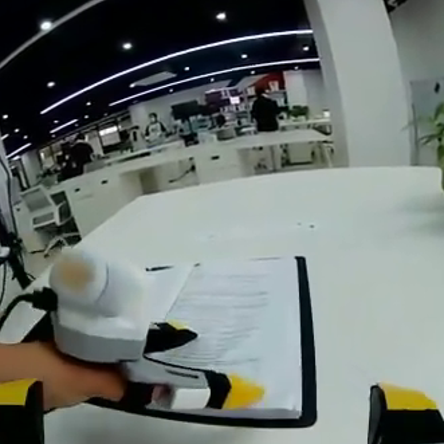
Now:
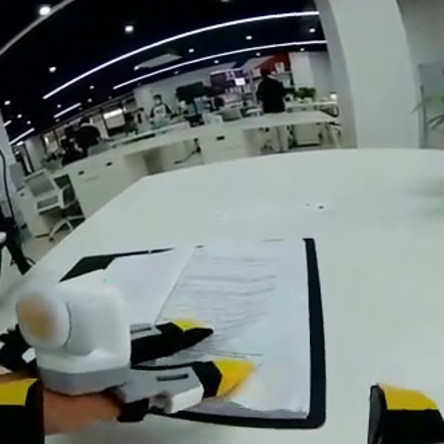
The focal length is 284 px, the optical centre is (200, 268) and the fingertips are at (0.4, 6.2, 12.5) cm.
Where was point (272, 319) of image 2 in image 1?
[266, 332]
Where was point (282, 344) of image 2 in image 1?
[276, 353]
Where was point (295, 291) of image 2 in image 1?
[287, 306]
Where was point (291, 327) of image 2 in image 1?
[283, 339]
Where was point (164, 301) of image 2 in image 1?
[165, 314]
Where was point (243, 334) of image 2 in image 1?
[240, 346]
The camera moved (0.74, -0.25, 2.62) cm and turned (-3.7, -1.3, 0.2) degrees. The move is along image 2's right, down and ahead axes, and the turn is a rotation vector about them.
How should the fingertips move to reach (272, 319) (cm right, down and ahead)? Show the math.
Match in image 1: (266, 332)
Lens distortion: small
Corrected for the turn = (266, 332) rotated by (3.7, 1.3, -0.2) degrees = (272, 313)
Shift in y = 313 − 319 = -6 px, too small to triangulate
Depth ≈ 30.0 cm
Right of the camera ≈ 7.9 cm
Down from the camera ≈ 5.7 cm
From the fingertips = (right, down, depth) − fingertips = (7.9, 5.7, 30.0) − (0.4, 6.2, 12.5) = (7.5, -0.5, 17.5) cm
Would closing now pinch that exact spot? no
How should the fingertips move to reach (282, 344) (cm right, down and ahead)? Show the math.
Match in image 1: (276, 353)
Lens distortion: too large to triangulate
Depth ≈ 26.7 cm
Right of the camera ≈ 8.1 cm
Down from the camera ≈ 7.6 cm
From the fingertips = (right, down, depth) − fingertips = (8.1, 7.6, 26.7) − (0.4, 6.2, 12.5) = (7.7, 1.4, 14.2) cm
Would closing now pinch that exact spot? no
